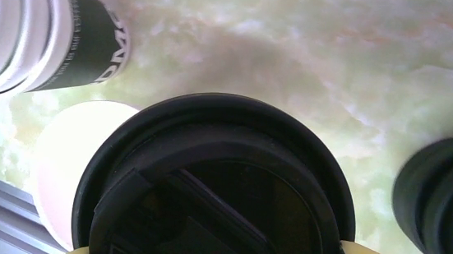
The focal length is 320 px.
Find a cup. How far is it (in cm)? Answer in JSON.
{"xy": [61, 179], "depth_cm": 18.5}
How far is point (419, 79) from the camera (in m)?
0.224
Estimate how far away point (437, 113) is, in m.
0.224
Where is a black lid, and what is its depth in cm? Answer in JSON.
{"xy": [214, 200], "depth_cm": 8.2}
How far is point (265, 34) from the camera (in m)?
0.242
